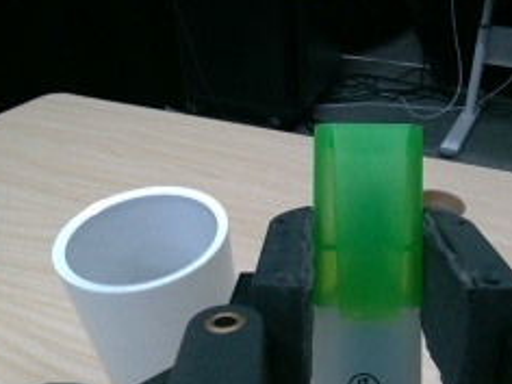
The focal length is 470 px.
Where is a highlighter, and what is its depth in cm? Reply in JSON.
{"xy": [367, 241], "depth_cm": 9.0}
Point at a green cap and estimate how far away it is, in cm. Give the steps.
Pixel: (367, 152)
Endpoints: (367, 124), (367, 317)
Size in the image = 317 − 124 = 193 px
Real size ≈ 3.7 cm
Depth = focal length × real size ÷ size in the image = 470 × 3.7 ÷ 193 = 9.0 cm
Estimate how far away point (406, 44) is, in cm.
226.1
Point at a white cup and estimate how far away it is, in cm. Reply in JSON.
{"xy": [144, 265], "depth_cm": 29.1}
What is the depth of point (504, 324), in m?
0.072
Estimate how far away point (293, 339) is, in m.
0.073
